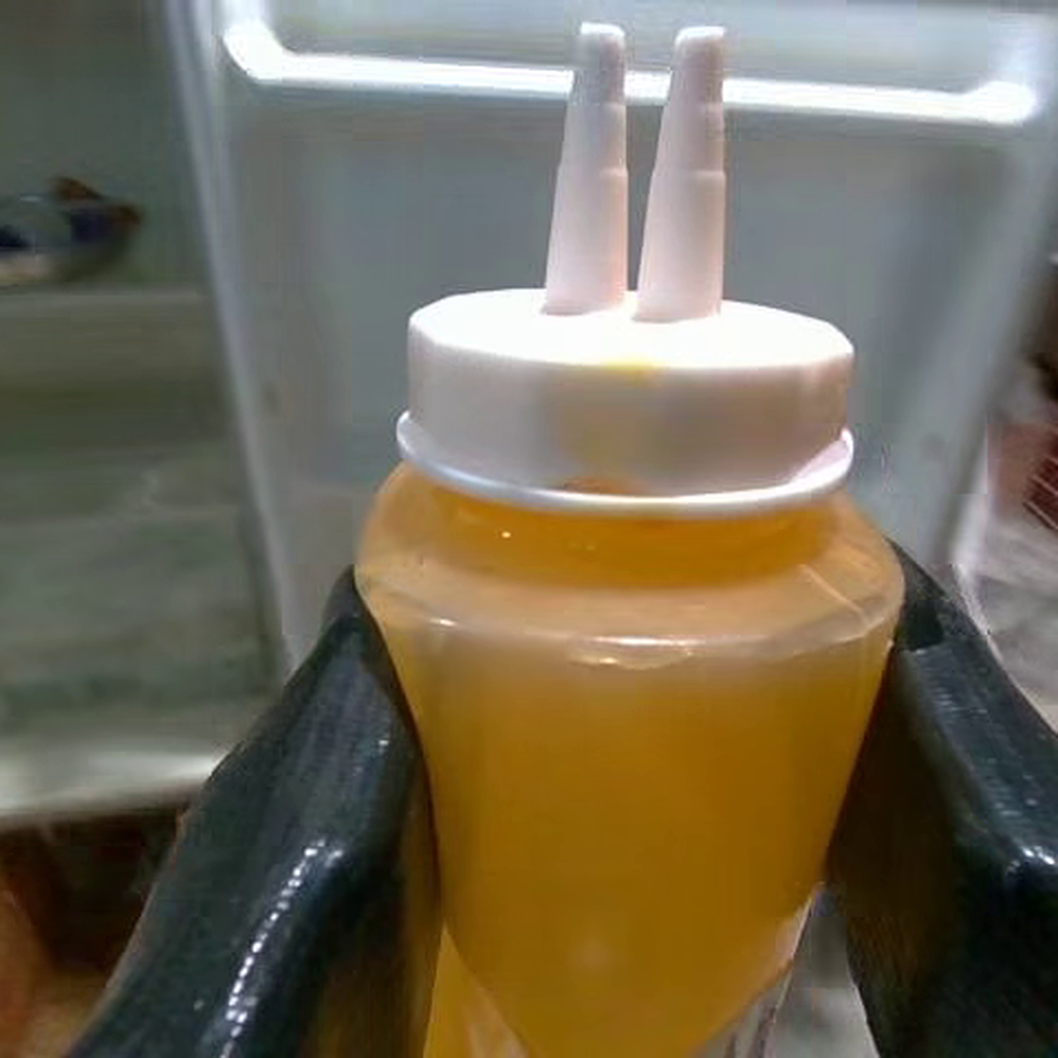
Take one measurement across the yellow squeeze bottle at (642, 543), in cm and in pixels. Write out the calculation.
Real span ~ 4.1 cm
Edge pixels: (361, 585), (858, 511)
Apparent span = sqrt((858 - 361)**2 + (585 - 511)**2) = 502 px
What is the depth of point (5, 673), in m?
0.782
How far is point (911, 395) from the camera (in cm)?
47.3
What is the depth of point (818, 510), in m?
0.068
